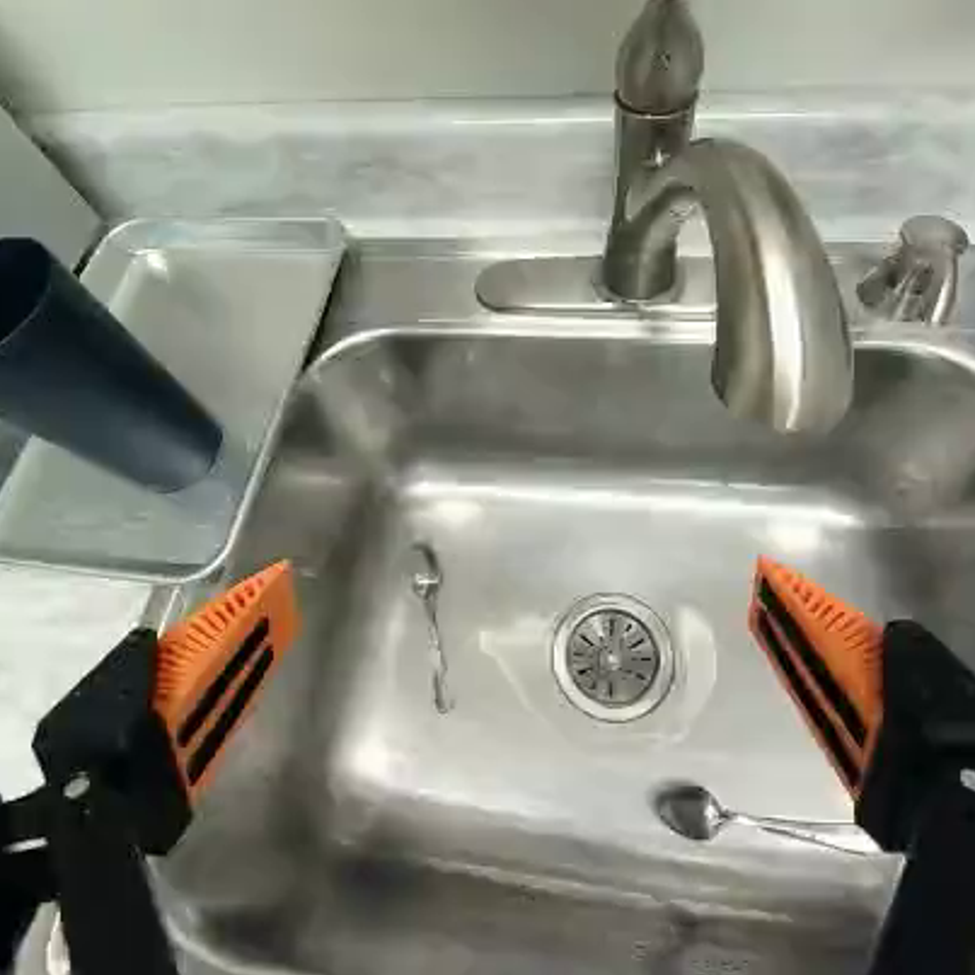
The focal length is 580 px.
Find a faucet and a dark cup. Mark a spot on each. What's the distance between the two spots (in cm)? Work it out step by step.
Faucet: pixel (782, 339), depth ≈ 20.7 cm
Dark cup: pixel (30, 352), depth ≈ 28.4 cm
Offset in the image plane ≈ 33.5 cm
Depth offset = 28.4 − 20.7 = 7.7 cm
Straight-line distance = √(offset in the image plane² + depth offset²) = √(33.5² + 7.7²) = 34.4 cm
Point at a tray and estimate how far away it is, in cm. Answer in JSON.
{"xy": [223, 296], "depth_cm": 51.2}
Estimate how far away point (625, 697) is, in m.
0.53
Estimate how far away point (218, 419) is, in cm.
44.8
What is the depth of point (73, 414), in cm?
32.4
